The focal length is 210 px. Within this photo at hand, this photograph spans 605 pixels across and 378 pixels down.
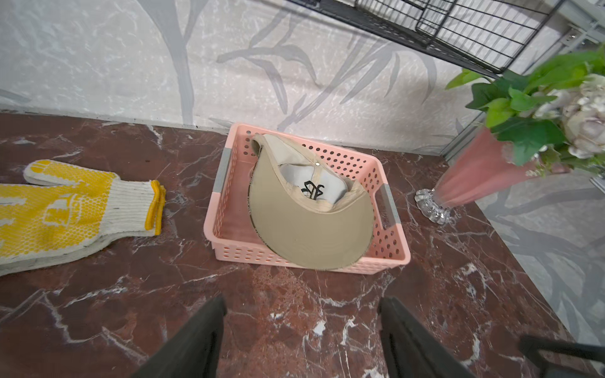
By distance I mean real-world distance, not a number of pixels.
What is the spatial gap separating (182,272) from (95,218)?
130 millimetres

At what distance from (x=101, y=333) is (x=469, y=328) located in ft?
1.799

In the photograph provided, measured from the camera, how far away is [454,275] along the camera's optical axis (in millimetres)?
437

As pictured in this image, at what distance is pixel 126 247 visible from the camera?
285mm

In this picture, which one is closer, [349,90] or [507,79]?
[507,79]

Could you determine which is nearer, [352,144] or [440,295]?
[440,295]

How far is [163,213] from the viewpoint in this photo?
32.5 cm

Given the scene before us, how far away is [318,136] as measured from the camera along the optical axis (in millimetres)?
572

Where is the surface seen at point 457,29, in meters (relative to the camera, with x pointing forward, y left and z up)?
(0.443, -0.327, 0.311)

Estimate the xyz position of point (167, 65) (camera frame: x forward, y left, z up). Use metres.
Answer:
(0.370, 0.234, 0.200)

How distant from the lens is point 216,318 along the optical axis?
0.287 feet

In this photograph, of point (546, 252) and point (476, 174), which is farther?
point (546, 252)

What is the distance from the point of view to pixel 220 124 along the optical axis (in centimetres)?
48.1

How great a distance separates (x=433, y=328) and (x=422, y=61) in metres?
0.507

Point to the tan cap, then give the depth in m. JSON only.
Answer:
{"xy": [310, 235], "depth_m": 0.262}

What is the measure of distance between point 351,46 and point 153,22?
0.340 m

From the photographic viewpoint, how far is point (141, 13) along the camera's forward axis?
31.2 centimetres

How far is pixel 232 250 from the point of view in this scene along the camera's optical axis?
277 millimetres
